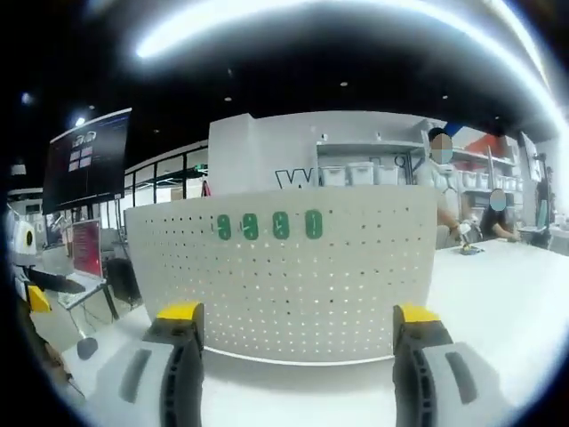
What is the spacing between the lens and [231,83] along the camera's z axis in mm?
1815

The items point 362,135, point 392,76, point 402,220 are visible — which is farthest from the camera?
point 362,135

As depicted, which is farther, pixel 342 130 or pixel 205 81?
pixel 342 130

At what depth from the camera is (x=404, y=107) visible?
224.9 cm

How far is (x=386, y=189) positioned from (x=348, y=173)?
189.5cm

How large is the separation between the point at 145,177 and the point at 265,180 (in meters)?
3.855

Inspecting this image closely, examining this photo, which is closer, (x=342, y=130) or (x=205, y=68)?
(x=205, y=68)

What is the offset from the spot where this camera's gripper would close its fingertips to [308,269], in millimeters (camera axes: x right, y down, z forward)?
(10, 27, 168)

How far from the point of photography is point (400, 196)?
0.266m

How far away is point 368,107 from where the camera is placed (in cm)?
241.7

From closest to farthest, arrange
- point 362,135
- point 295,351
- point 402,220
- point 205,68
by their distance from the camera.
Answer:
point 402,220 < point 295,351 < point 205,68 < point 362,135

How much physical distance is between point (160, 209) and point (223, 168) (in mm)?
2614

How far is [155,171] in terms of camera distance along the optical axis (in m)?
3.751

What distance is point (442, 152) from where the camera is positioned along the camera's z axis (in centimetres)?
107.7

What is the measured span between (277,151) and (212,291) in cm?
268.2

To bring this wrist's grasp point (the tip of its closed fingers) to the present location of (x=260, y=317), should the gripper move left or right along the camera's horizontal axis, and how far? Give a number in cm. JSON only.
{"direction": "left", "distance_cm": 7.7}

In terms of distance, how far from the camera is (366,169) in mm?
1951

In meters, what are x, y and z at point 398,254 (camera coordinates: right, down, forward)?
(0.170, 0.060, 0.274)

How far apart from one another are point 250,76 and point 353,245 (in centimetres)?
238.6

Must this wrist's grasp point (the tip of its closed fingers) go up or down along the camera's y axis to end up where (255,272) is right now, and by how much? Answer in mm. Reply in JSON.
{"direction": "down", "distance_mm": 37}

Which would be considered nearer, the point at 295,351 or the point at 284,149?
the point at 295,351

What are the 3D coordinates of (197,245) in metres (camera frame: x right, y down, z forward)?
(-0.185, 0.051, 0.320)

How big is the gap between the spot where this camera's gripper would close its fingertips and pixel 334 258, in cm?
16.9

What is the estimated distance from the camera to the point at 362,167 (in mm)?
1960

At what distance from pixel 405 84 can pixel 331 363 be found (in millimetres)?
2955

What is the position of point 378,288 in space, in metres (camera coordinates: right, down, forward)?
(0.141, 0.119, 0.284)

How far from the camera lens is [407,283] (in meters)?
0.276
